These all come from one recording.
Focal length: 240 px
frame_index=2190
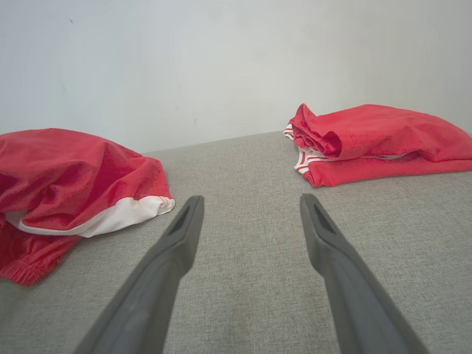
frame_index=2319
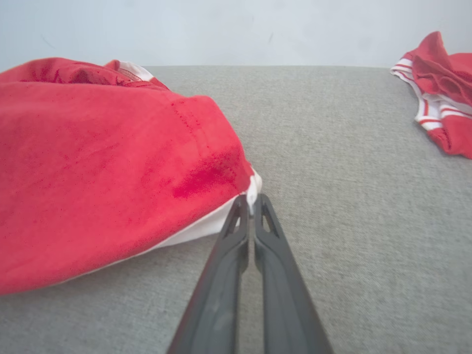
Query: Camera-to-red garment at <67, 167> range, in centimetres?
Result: 14.8 centimeters
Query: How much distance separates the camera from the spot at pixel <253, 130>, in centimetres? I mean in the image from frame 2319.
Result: 21.6 centimeters
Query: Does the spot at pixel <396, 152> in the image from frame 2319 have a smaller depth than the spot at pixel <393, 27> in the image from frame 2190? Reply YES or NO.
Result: YES
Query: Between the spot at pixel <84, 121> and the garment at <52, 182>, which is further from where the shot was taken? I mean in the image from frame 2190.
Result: The spot at pixel <84, 121>
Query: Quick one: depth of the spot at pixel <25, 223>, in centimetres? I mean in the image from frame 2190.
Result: 22.8 centimeters
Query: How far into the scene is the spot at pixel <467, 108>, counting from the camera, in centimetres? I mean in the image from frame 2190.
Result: 56.5 centimeters
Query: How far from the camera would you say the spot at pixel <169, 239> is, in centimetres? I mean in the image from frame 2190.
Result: 8.7 centimeters
